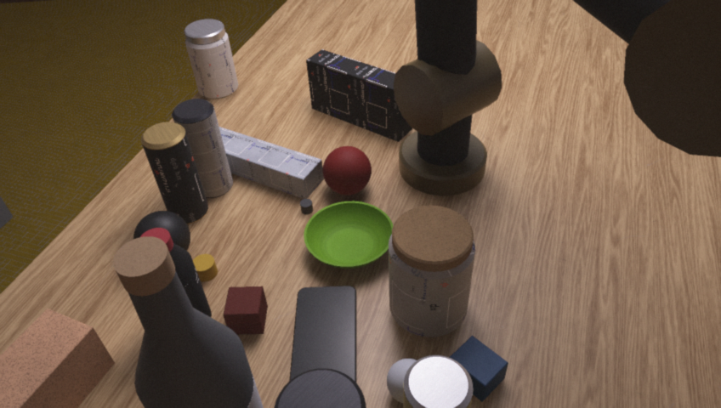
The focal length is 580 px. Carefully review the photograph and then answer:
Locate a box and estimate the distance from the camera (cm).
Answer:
[272,164], 79.8 cm

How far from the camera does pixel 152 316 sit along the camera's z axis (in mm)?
339

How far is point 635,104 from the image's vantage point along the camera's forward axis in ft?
1.18

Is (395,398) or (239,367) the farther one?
(395,398)

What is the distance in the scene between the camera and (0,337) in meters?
0.65

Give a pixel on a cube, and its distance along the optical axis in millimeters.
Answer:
(246,310), 619 millimeters

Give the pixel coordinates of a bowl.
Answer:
[349,235]

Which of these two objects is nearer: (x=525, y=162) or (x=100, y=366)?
(x=100, y=366)

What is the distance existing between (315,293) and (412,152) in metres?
0.26

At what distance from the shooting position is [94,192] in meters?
1.98

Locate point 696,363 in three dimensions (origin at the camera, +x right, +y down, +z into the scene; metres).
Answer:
(0.344, 0.163, 0.593)

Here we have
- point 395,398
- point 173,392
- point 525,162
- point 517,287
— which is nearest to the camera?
point 173,392

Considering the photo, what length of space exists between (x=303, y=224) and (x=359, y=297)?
0.14 m

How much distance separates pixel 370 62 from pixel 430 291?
1.985 ft

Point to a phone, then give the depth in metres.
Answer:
(326, 331), 0.631 metres

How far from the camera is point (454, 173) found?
0.77 meters

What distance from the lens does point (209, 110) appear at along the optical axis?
0.73 m

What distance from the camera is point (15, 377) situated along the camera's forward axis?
1.766 ft

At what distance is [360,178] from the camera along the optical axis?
2.508ft

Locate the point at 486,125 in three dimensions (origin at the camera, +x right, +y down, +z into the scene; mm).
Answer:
(198, -123, 906)

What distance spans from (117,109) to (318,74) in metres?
1.73
